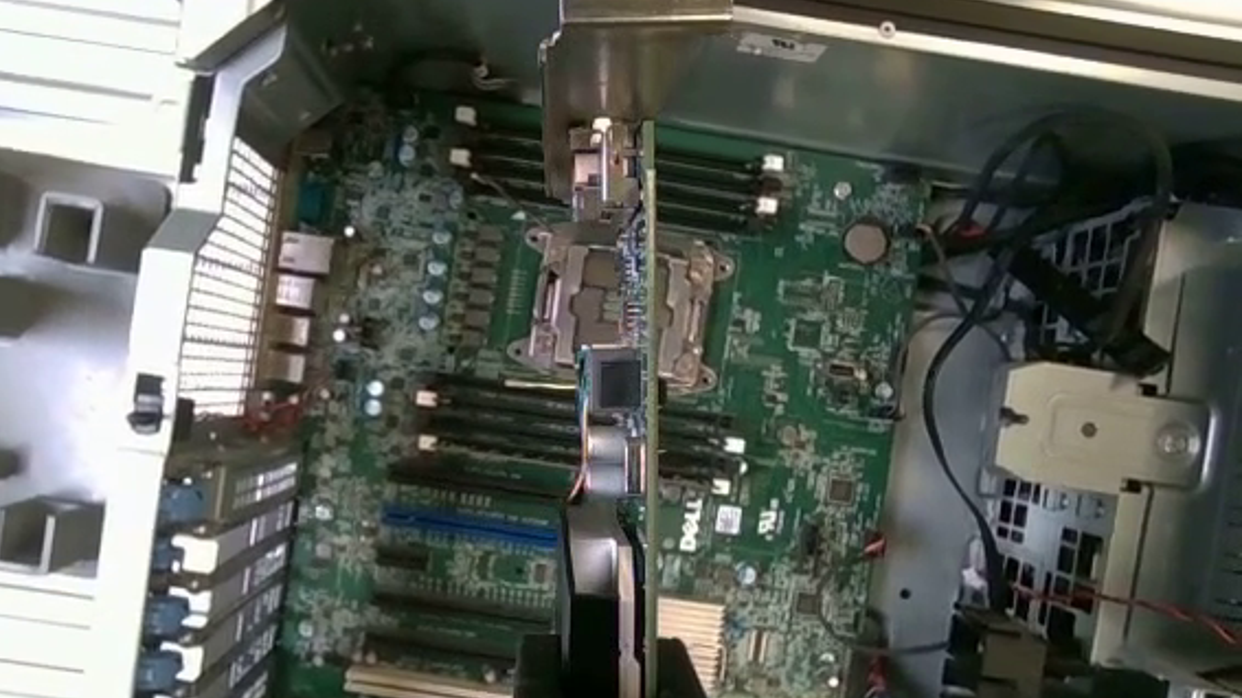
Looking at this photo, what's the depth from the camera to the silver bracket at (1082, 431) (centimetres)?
Roughly 34.5 cm.
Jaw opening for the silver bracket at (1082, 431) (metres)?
It measures about 0.048 m.
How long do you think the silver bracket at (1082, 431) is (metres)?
I'd put the silver bracket at (1082, 431) at 0.080 m.
